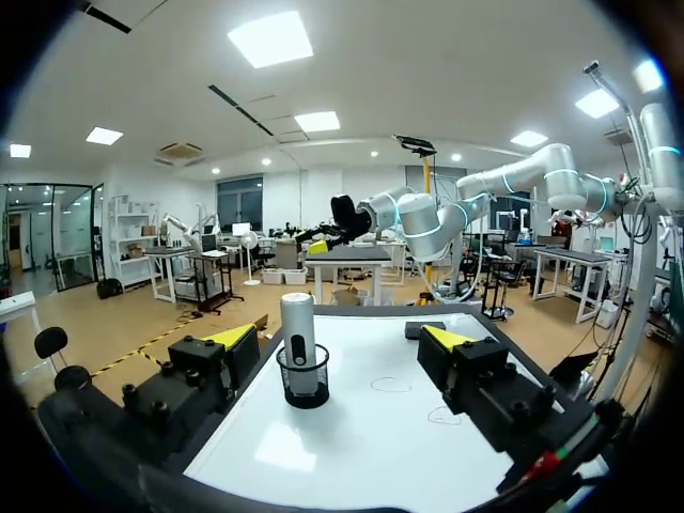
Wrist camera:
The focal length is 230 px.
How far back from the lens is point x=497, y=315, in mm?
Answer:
From the lens, point x=497, y=315 is about 2046 millimeters away.
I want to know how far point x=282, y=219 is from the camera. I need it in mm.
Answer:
Point x=282, y=219 sits 5477 millimeters from the camera.
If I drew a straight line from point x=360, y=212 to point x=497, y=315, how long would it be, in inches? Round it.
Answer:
The straight-line distance between point x=360, y=212 and point x=497, y=315 is 95 inches.
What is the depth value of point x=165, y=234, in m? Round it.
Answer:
The distance between the lens and point x=165, y=234 is 2.52 meters.
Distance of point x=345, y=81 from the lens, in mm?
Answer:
From the viewpoint of this photo, point x=345, y=81 is 1958 millimeters away.
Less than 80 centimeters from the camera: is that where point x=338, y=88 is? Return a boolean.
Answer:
false
